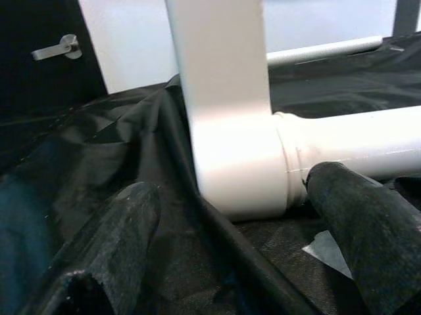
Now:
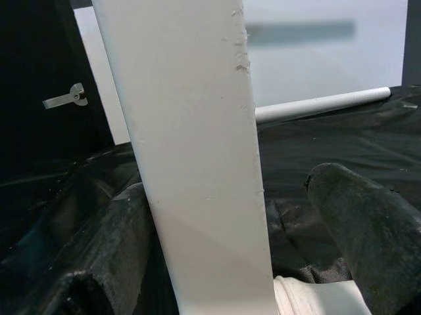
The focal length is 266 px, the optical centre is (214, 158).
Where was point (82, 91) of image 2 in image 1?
[74, 43]
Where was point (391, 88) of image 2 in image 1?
[383, 38]
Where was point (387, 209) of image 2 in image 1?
on the gripper
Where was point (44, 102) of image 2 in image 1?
[33, 53]
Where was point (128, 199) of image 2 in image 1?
on the gripper
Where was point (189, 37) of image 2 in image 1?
out of view
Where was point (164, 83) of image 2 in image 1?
out of view
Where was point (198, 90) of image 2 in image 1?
out of view
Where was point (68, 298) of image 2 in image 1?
on the gripper
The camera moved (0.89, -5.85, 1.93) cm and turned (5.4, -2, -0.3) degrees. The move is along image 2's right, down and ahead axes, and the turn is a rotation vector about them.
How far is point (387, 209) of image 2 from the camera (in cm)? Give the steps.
Match in image 1: it moves with the camera, so can't triangulate
Estimated depth ≈ 6.2 cm
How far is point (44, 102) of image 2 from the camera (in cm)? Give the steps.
Match in image 1: (33, 53)
Lens distortion: small
With the camera's turn undone = (33, 53) rotated by (-5.4, 2, 0.3) degrees = (52, 82)
Parallax in y = 82 − 102 = -20 px
Pixels from centre = 82 − 158 = -76 px
Depth = (focal length × move down − pixels from centre × move ahead) / parallax = (266 × (-5.85) − (-76) × 1.93) / (-20) = (-1556.1 − (-146.68)) / (-20) = -1409.42 / (-20) = 70.5 cm
